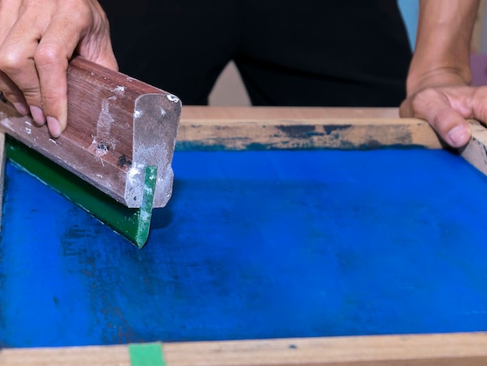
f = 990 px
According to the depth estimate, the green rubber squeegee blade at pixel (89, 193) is 36 inches from the camera.
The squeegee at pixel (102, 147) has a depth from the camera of 35 inches.
